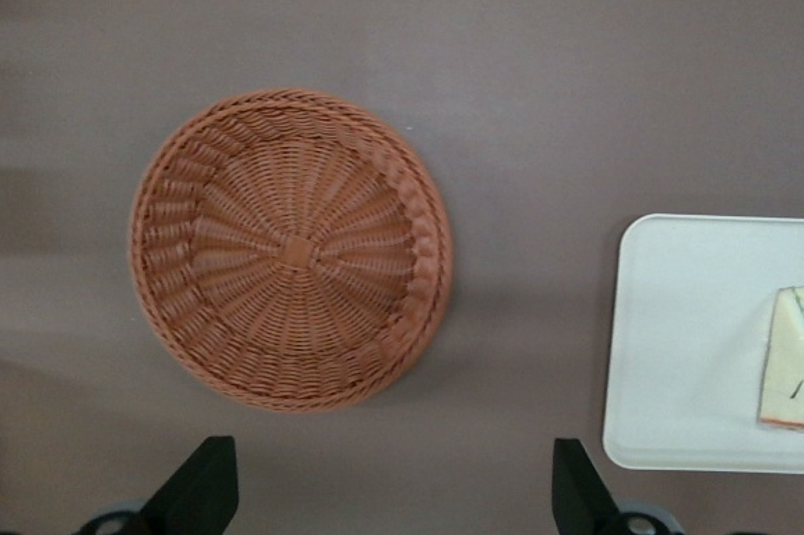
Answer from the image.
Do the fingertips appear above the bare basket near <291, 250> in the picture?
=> no
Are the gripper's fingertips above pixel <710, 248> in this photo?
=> no
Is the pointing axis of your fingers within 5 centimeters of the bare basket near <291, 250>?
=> no
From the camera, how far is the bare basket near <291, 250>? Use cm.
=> 51.8 centimeters
